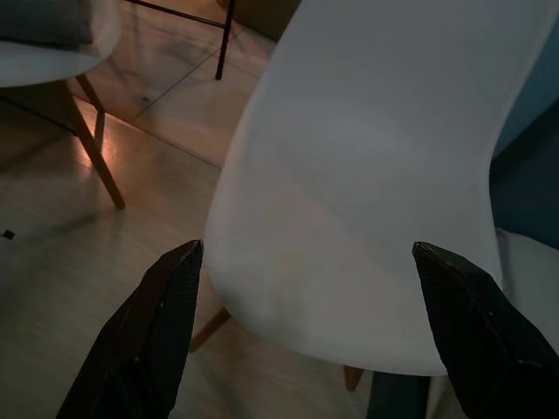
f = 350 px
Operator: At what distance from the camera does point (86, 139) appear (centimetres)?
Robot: around 75.9 cm
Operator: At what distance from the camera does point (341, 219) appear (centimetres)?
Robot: around 53.1 cm
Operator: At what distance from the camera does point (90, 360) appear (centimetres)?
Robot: around 7.0 cm
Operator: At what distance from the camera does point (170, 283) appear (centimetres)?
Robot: around 8.5 cm
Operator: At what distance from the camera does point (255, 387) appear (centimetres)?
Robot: around 78.6 cm
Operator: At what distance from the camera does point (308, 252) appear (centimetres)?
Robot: around 48.2 cm
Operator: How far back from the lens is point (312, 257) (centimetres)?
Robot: around 48.0 cm
